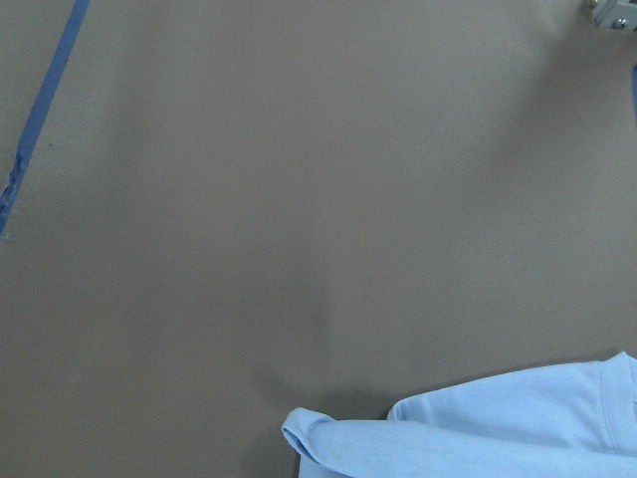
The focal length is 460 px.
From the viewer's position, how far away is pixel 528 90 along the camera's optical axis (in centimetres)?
32.9

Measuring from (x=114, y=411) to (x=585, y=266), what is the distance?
282mm

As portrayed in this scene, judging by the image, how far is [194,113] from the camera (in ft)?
0.97

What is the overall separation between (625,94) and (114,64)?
1.177 ft

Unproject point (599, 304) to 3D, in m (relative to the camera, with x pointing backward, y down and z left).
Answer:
(-0.278, 0.038, -0.169)

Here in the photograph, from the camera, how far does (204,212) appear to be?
27.4 cm

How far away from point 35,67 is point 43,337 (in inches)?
6.91

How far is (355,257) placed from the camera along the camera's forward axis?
0.898 feet

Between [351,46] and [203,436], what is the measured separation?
26.7cm

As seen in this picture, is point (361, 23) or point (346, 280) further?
point (361, 23)

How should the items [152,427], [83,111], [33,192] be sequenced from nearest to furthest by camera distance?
[152,427], [33,192], [83,111]

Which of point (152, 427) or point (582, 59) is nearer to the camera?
point (152, 427)

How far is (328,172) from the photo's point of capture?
11.46 inches

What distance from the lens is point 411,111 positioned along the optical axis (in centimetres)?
31.3

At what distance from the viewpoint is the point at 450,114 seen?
1.034ft

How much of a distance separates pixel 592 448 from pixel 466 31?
285 millimetres

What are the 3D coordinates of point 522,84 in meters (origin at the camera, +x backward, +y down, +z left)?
(-0.330, -0.112, -0.145)

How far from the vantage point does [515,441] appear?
0.802 feet

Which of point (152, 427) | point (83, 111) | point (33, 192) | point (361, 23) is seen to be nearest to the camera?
point (152, 427)

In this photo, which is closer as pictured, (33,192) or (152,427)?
(152,427)

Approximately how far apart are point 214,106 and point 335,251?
0.12 meters

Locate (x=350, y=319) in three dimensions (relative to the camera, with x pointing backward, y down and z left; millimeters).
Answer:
(-261, 44, -18)

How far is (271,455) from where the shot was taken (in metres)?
0.23
